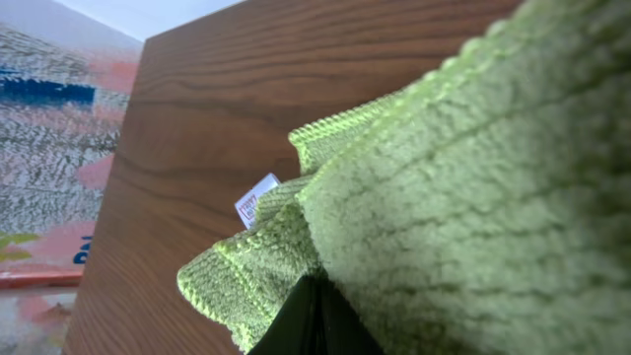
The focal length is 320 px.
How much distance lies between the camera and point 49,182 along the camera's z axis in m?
0.508

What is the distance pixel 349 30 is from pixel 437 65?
0.182 feet

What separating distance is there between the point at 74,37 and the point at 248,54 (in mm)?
471

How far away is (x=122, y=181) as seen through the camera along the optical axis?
32.5 centimetres

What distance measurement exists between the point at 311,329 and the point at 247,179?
0.131m

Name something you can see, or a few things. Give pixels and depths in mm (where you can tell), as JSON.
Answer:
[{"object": "white label", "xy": [250, 202]}, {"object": "green cloth", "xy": [473, 187]}, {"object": "patterned floor", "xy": [49, 148], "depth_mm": 503}]

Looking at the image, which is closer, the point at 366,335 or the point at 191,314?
the point at 366,335

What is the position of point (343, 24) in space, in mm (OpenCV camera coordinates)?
(13, -79, 163)

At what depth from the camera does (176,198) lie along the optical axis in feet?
0.791

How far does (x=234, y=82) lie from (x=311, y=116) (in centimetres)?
8.5

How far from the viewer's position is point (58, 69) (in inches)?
19.63

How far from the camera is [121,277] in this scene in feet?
0.921

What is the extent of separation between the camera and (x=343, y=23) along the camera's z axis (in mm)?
164

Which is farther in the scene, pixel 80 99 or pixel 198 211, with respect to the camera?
pixel 80 99

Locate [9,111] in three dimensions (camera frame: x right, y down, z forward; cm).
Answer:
(-45.5, -9.7, 46.7)

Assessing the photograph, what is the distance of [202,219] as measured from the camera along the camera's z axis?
8.38 inches

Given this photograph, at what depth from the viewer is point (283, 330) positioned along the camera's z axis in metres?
0.062

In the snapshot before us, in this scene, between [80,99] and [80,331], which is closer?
[80,331]
